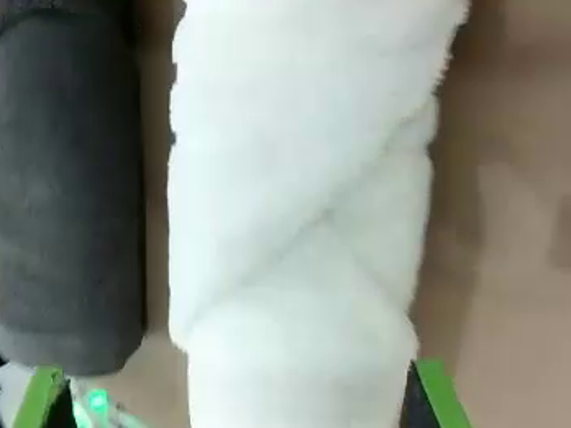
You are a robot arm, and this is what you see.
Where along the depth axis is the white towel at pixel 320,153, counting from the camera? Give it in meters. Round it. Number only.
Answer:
0.16
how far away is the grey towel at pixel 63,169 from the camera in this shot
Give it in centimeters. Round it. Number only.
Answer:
26
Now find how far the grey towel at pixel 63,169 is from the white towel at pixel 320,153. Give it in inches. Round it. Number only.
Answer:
6
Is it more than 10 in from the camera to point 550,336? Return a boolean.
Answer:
False
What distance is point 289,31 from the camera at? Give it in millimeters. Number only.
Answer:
151
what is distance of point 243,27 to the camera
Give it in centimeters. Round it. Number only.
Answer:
15
